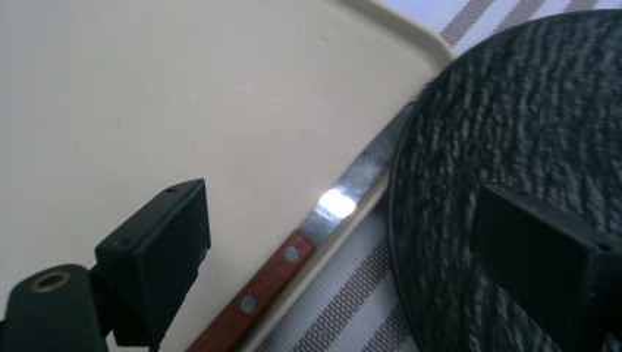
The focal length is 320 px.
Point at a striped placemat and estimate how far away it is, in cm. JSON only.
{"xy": [344, 317], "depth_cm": 14.0}
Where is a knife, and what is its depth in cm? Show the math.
Location: (241, 314)
Opposite edges: (300, 226), (322, 245)
Size in the image = √((322 - 300)² + (245 - 226)²) = 29 px
Actual size ≈ 1.3 cm
Distance from the camera = focal length · actual size / size in the image = 320 · 1.3 / 29 = 14.3 cm
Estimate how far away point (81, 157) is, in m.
0.174
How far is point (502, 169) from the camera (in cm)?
14.1
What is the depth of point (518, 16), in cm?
18.3
